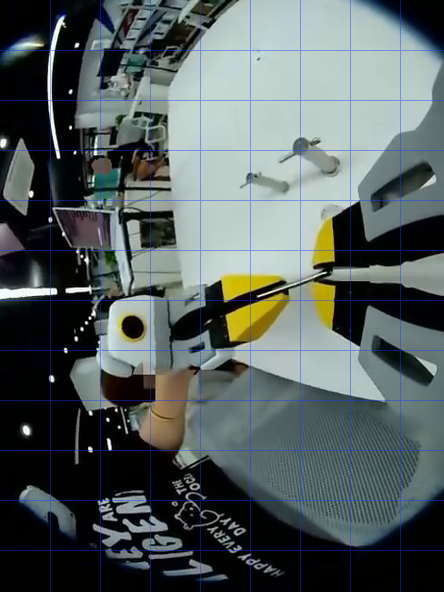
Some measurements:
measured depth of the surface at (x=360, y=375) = 172 millimeters
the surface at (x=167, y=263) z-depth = 2056 millimeters
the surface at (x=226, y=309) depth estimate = 153 millimeters
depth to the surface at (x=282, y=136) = 214 millimeters
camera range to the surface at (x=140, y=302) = 178 millimeters
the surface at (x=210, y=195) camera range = 392 millimeters
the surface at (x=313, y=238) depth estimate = 214 millimeters
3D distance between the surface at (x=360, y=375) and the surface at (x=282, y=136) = 328 millimeters
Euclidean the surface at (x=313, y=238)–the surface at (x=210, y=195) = 261 millimeters
